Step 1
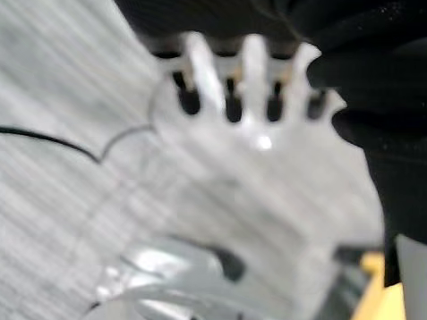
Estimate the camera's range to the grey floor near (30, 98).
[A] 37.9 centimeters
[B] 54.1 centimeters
B
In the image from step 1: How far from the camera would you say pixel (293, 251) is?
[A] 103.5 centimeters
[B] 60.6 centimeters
B
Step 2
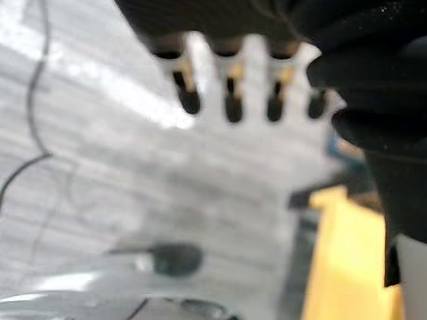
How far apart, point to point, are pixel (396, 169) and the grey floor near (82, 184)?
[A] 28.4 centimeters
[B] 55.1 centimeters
B
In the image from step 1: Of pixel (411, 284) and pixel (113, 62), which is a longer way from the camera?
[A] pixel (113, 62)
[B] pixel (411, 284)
A
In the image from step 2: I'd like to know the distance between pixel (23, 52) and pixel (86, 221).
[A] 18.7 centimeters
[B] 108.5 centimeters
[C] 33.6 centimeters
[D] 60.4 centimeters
C
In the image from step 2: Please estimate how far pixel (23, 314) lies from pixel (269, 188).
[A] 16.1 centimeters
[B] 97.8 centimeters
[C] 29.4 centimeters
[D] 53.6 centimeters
D
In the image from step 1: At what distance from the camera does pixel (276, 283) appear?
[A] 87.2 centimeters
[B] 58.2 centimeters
B
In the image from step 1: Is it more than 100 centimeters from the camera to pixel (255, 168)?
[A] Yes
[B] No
B
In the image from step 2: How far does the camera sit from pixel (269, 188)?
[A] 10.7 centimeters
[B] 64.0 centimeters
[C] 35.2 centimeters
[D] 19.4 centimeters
B
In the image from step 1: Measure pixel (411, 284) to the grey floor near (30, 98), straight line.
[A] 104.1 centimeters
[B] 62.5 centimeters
B
